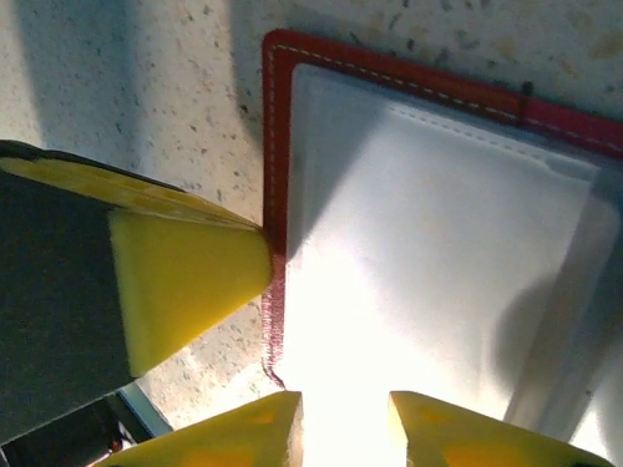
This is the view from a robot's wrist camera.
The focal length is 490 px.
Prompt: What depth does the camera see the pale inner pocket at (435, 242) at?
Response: approx. 8.7 cm

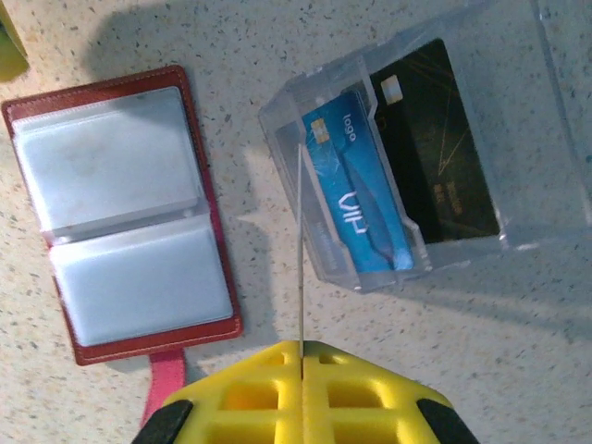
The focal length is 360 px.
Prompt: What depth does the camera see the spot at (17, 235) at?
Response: approx. 21.4 cm

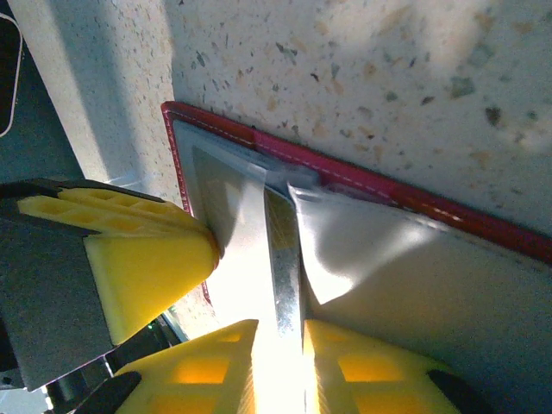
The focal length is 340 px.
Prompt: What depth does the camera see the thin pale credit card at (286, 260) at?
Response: approx. 9.0 cm

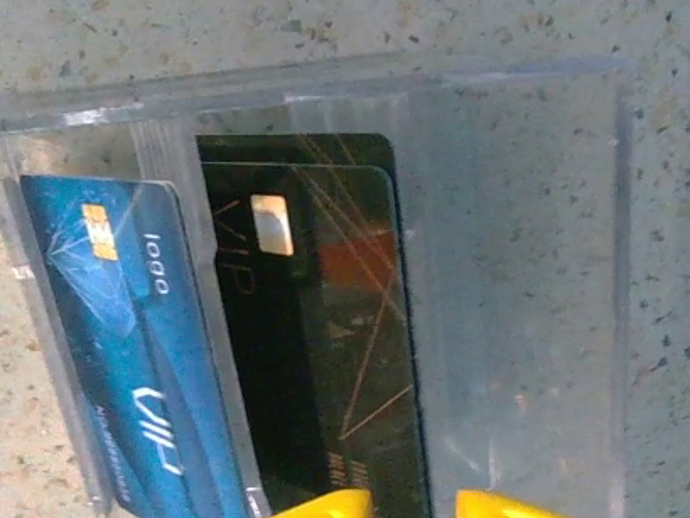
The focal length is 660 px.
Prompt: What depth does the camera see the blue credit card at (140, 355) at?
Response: approx. 13.6 cm

